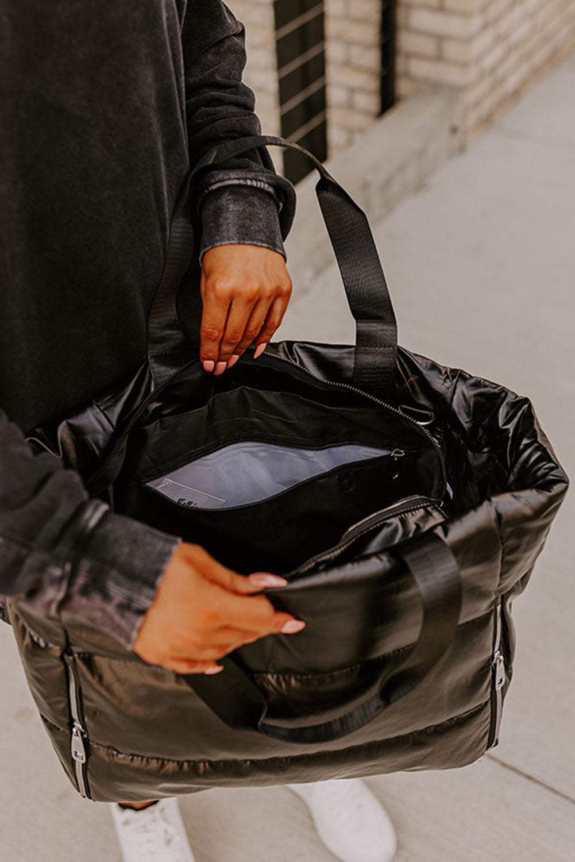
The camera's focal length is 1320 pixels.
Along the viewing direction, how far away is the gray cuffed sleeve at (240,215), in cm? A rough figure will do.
131 centimetres
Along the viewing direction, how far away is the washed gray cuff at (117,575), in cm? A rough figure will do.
103 centimetres
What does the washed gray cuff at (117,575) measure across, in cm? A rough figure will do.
9 centimetres
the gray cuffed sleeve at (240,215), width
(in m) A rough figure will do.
0.08 metres
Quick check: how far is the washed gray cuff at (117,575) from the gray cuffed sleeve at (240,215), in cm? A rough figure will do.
44 centimetres
